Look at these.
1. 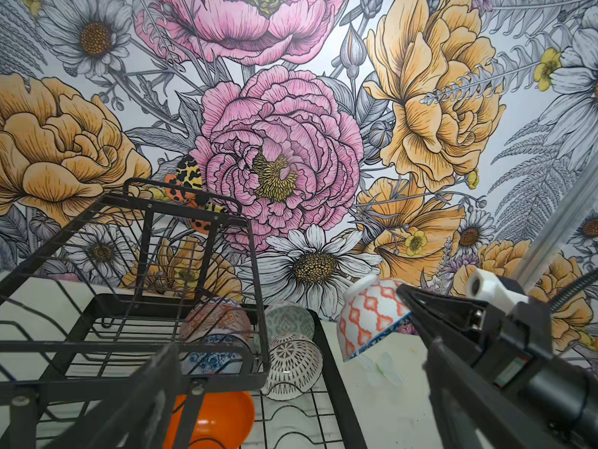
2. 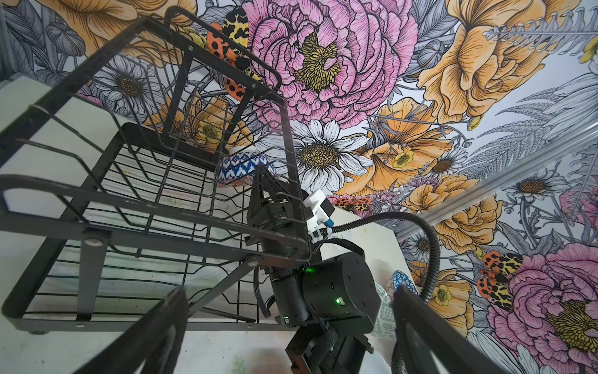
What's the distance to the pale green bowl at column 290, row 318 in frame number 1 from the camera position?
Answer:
approximately 48 cm
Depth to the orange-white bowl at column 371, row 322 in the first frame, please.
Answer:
approximately 24 cm
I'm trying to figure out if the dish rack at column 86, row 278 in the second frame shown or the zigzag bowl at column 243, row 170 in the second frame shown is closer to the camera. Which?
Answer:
the dish rack
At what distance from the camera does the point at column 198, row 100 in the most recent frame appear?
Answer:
approximately 45 cm
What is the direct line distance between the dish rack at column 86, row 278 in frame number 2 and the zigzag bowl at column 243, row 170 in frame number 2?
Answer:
approximately 22 cm
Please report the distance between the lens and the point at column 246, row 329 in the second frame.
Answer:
approximately 33 cm
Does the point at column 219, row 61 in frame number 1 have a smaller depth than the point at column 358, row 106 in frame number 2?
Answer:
yes
